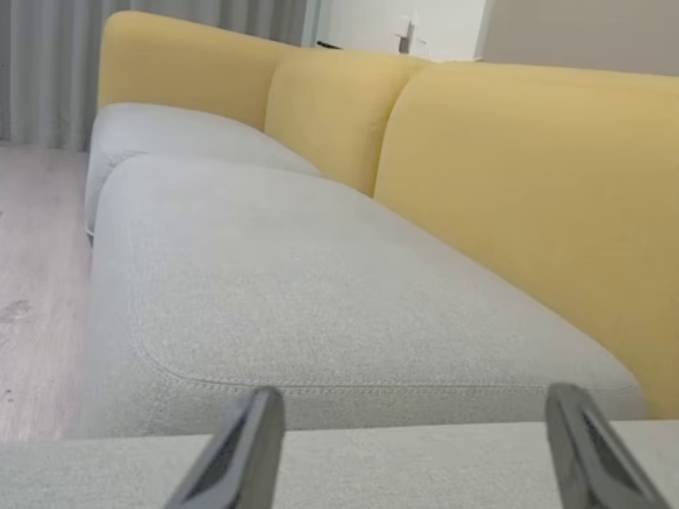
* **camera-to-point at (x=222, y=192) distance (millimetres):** 1115
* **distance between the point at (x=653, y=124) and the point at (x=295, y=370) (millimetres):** 578
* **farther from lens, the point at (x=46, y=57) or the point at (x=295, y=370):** point at (x=46, y=57)
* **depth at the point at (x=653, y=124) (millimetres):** 839
